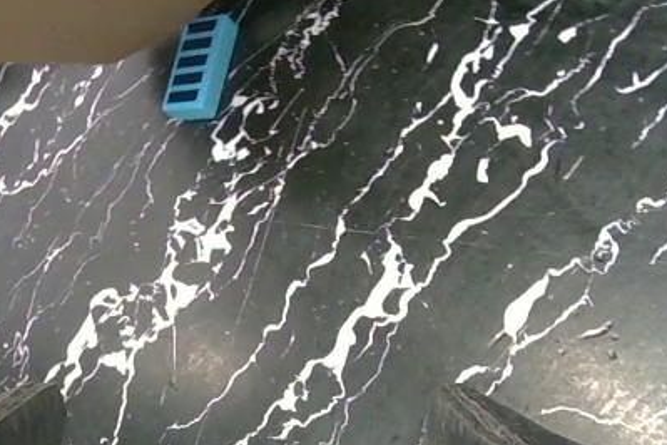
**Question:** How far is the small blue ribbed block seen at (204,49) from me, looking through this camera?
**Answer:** about 0.365 m

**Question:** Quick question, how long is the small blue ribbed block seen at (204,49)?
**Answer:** about 0.062 m

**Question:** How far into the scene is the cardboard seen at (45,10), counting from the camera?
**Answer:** about 0.275 m

